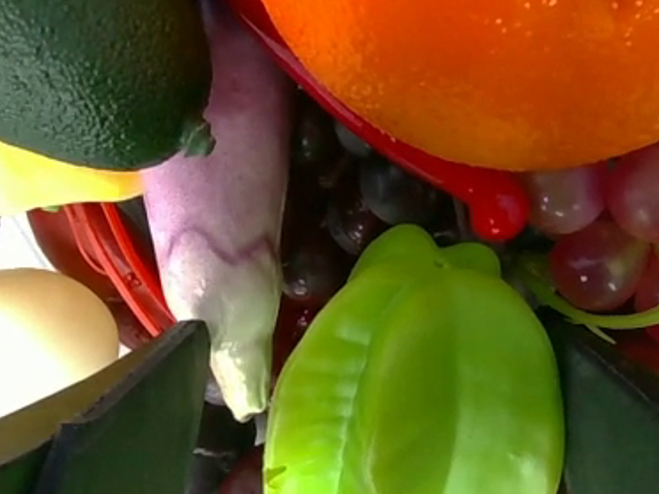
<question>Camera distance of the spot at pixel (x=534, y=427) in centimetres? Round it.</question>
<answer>12 cm.</answer>
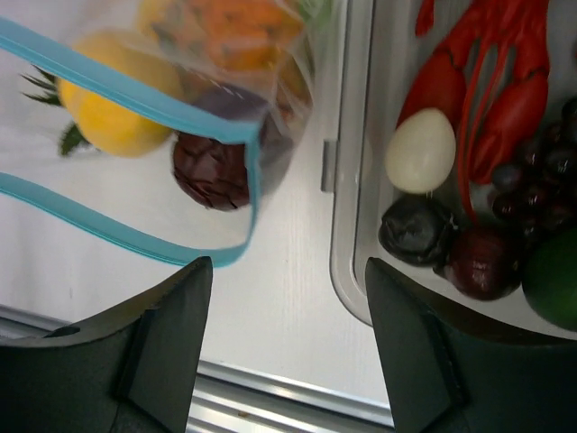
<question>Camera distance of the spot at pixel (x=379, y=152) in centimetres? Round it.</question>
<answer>31 cm.</answer>
